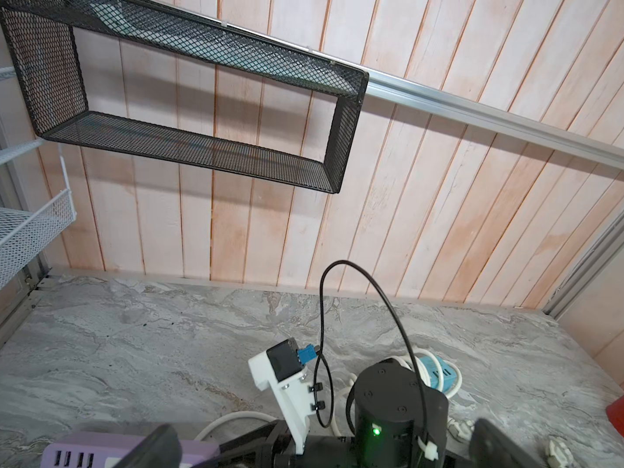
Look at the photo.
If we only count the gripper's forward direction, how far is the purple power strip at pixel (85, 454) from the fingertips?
4.7in

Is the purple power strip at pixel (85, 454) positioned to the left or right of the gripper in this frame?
left

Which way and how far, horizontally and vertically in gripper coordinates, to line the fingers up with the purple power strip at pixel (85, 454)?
left 9.3in, down 7.8in

